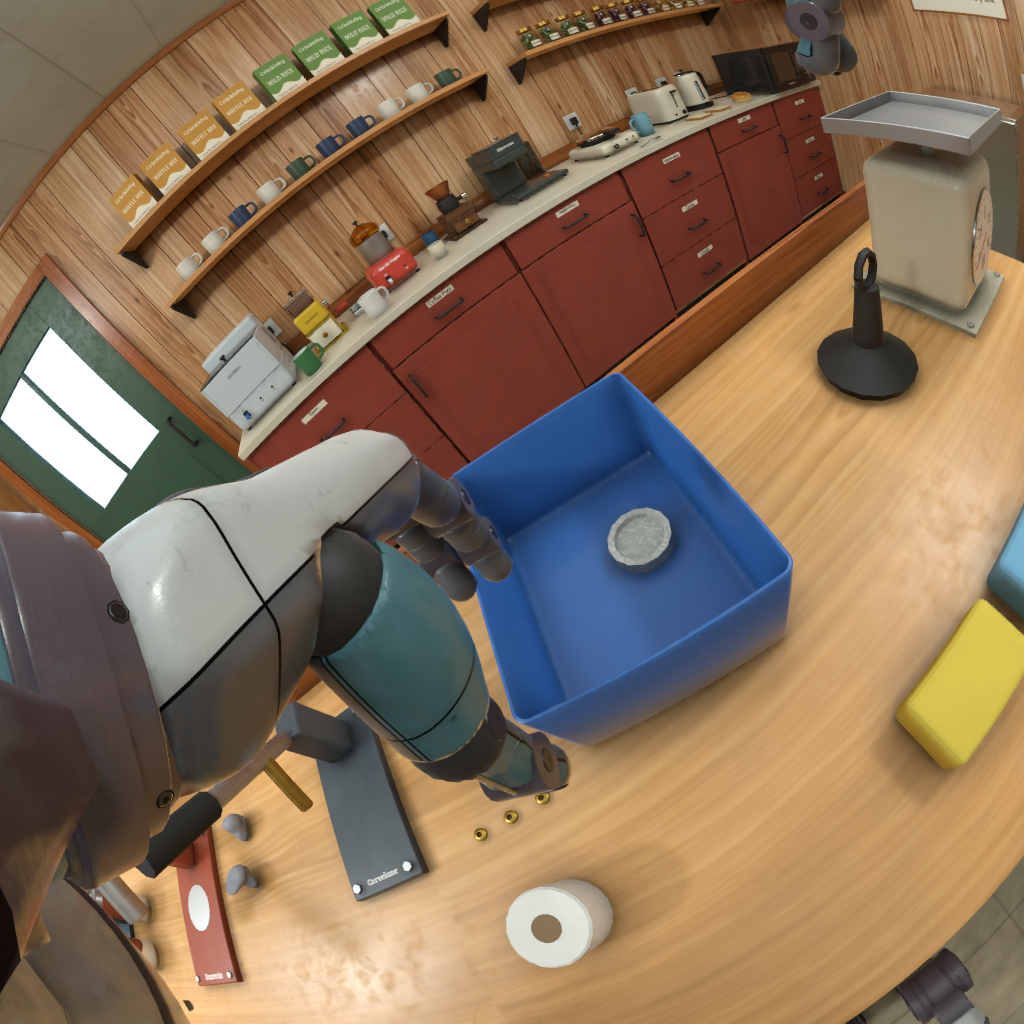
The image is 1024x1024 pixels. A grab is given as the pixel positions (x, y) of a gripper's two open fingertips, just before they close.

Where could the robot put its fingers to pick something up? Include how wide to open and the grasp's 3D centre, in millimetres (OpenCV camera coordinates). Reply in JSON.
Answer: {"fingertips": [[245, 853], [257, 909]], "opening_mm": 83, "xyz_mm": [-340, 481, 388]}

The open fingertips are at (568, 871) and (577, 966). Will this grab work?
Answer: Yes

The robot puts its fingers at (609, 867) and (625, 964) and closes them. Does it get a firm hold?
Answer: No

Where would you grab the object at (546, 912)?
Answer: [[538, 875], [591, 964]]

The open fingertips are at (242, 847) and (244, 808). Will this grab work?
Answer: Yes

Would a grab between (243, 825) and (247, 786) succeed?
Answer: No

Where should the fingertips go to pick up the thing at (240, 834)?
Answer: [[241, 810], [246, 846]]

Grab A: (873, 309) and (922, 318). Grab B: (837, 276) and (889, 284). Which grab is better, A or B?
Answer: B

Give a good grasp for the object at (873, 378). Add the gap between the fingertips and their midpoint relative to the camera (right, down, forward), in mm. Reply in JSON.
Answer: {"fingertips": [[846, 279], [880, 281]], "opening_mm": 37, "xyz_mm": [348, -229, 316]}

